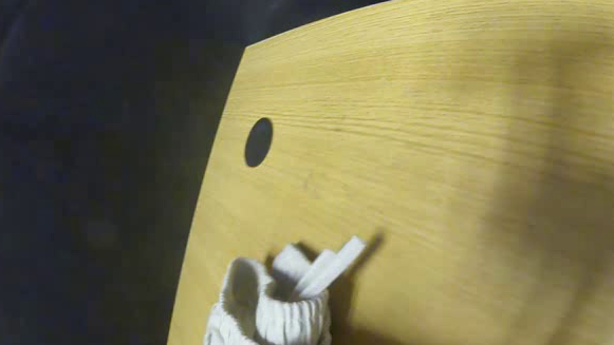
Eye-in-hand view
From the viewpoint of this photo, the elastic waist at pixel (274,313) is 16.0 centimeters away.
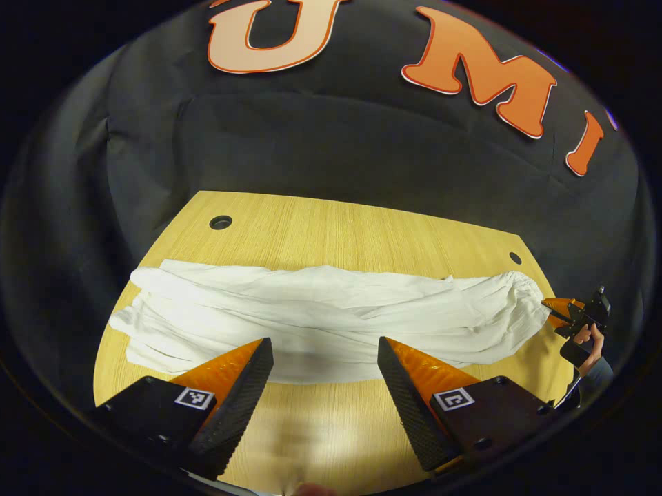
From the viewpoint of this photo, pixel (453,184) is 47.9 centimeters away.
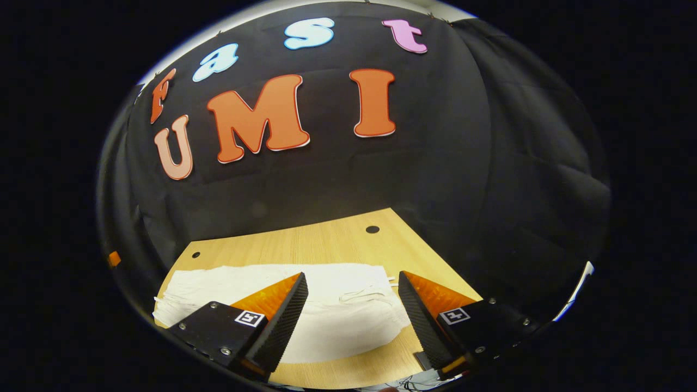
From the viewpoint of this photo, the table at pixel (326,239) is 66.5 centimeters away.
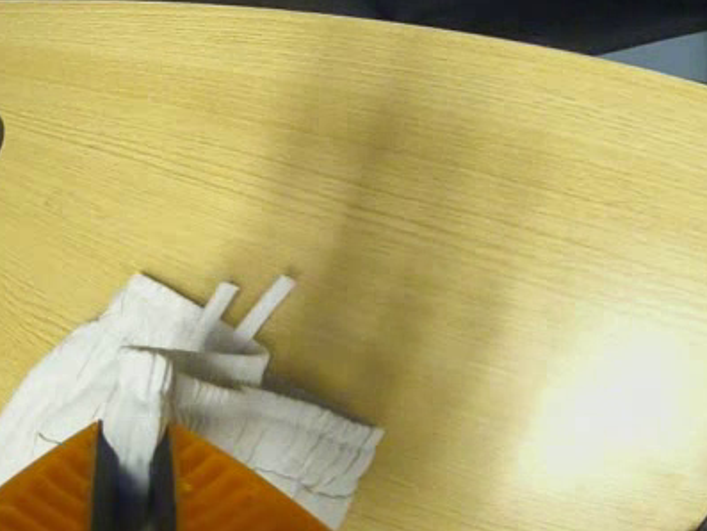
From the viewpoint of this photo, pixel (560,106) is 26.7 centimeters away.
